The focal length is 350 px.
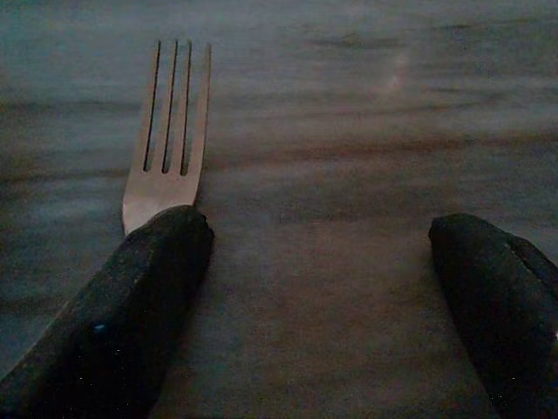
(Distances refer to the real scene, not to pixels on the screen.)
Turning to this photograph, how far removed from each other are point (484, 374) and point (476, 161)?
2.95 inches

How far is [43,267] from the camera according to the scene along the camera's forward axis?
3.79 inches

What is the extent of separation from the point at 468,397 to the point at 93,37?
18.6cm

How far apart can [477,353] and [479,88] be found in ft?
0.367

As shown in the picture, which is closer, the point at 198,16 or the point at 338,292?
the point at 338,292

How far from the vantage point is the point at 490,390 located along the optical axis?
0.228ft

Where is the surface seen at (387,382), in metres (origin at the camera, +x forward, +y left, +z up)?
(0.082, -0.025, -0.041)

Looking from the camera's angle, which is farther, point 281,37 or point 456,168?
point 281,37

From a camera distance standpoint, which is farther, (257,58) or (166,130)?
(257,58)

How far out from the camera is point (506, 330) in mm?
65

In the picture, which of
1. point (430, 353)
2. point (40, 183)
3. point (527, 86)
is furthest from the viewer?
point (527, 86)

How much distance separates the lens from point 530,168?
0.120 meters

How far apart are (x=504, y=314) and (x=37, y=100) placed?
15.7cm

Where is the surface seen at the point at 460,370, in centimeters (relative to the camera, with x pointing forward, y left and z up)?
(8.3, -4.3, -3.8)

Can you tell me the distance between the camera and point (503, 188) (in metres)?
0.115

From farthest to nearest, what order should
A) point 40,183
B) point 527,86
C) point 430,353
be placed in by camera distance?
point 527,86, point 40,183, point 430,353

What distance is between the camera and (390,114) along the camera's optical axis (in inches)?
5.24

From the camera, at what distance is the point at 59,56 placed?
146mm

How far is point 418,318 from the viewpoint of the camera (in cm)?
9.0

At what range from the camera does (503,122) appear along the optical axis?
13.2 cm

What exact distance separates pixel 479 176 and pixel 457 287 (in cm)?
5.1

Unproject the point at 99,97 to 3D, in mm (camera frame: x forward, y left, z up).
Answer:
(130, 66, 40)

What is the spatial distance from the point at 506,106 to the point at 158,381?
15.1cm
